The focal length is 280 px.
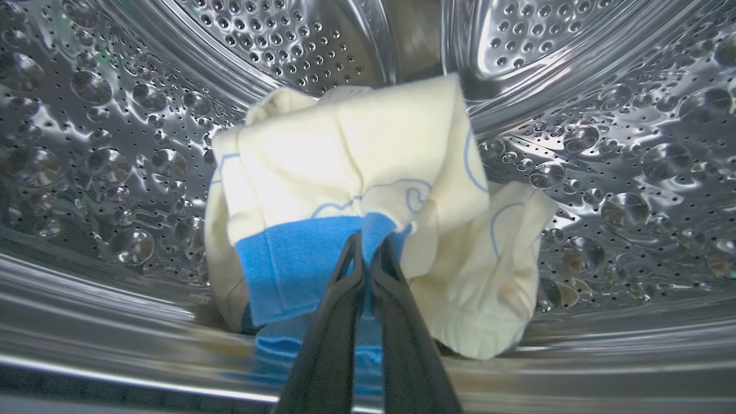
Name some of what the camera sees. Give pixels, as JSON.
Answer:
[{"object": "clothes", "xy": [356, 156]}]

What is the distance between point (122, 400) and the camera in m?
0.10

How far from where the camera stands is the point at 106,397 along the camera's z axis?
0.304 ft
